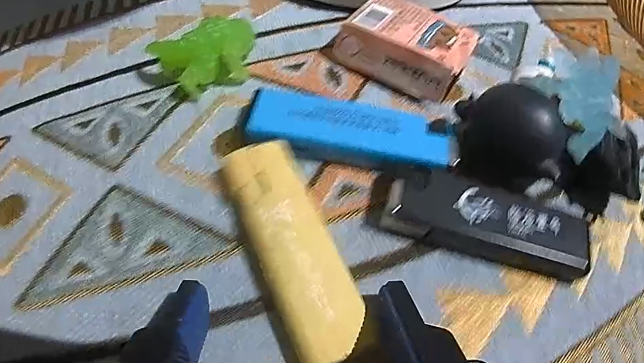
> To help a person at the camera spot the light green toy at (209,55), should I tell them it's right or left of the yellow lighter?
left
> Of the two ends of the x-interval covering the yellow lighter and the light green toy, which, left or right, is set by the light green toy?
left
